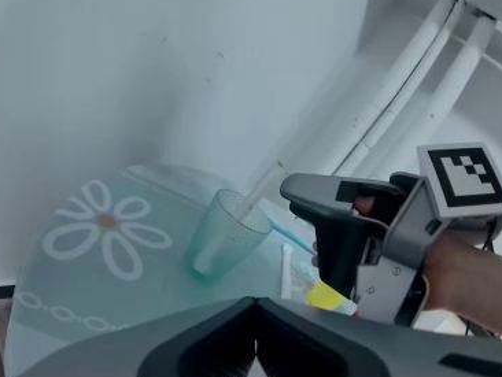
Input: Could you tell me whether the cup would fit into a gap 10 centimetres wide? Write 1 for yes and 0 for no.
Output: 1
